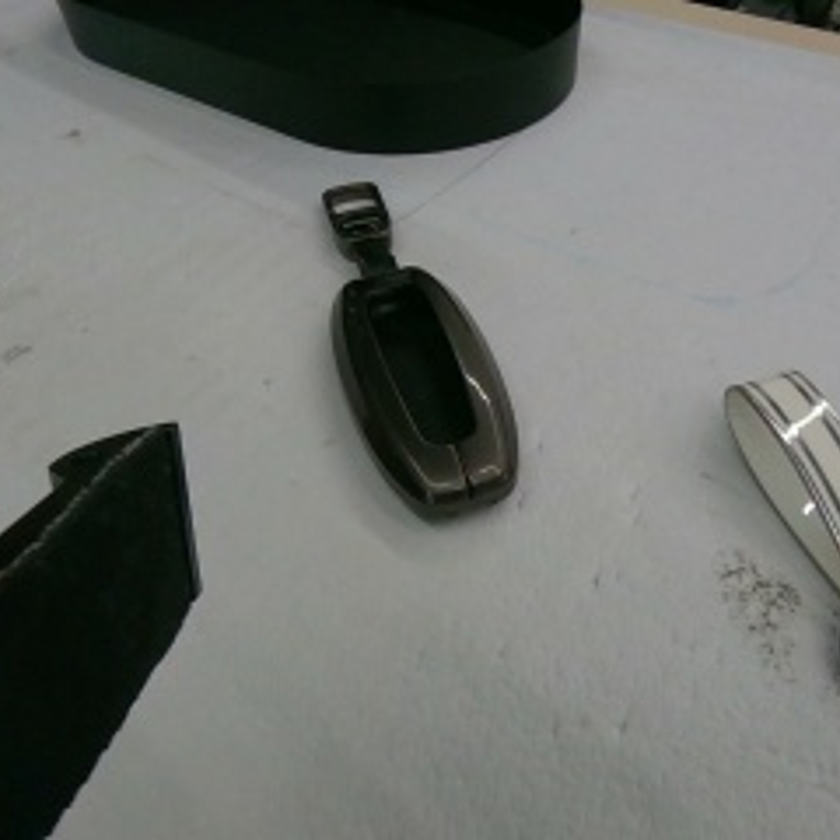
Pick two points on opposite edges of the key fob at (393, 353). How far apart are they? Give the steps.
Actual size ≈ 3.9 cm
Opposite edges: (342, 374), (472, 322)
Size in pixels = sqrt((472 - 342)^2 + (374 - 322)^2) = 140 px
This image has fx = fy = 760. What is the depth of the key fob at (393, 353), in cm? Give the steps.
Distance = focal length * actual size / size in pixels = 760 * 3.9 / 140 = 21.2 cm
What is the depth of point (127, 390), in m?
0.221
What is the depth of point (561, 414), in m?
0.212
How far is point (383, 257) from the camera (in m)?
0.250
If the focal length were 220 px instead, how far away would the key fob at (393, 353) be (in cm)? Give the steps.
Distance = focal length * actual size / size in pixels = 220 * 3.9 / 140 = 6.1 cm
